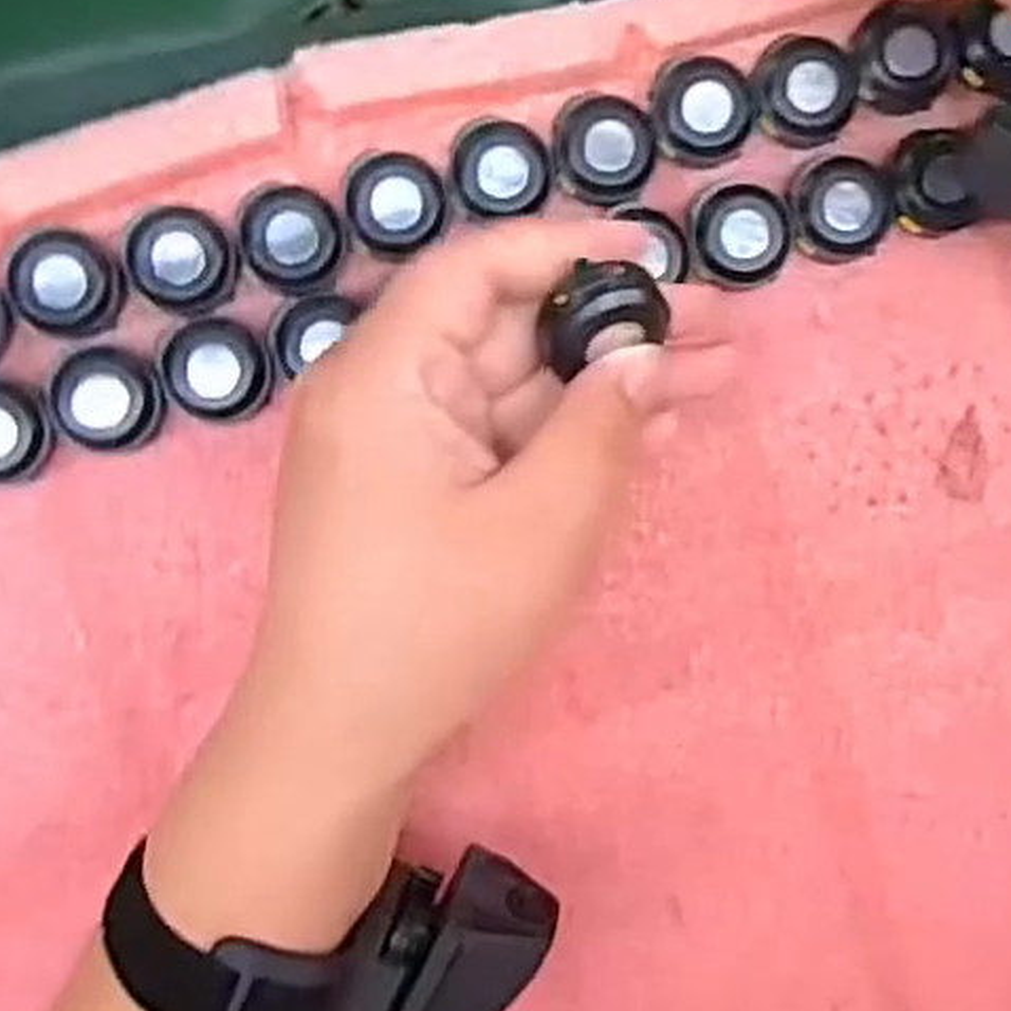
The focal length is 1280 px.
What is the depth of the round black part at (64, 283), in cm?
34.4
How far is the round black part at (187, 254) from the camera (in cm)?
34.8
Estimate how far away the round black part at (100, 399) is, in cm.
34.8
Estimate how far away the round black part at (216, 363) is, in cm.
35.0
